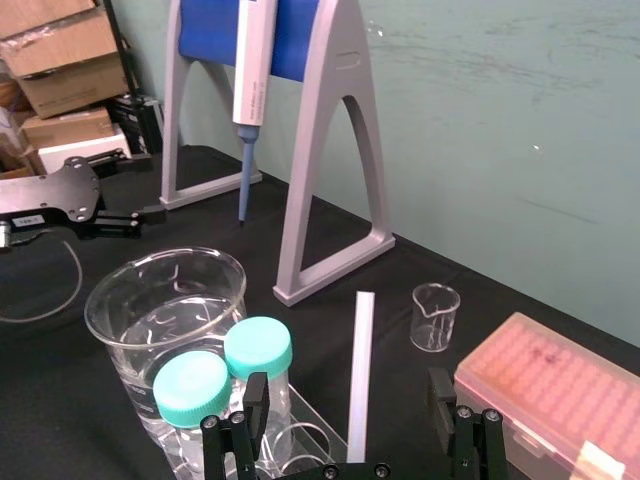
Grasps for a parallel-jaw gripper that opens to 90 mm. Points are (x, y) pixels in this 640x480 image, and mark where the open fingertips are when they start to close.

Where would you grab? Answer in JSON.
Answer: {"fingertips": [[397, 315], [466, 330]]}

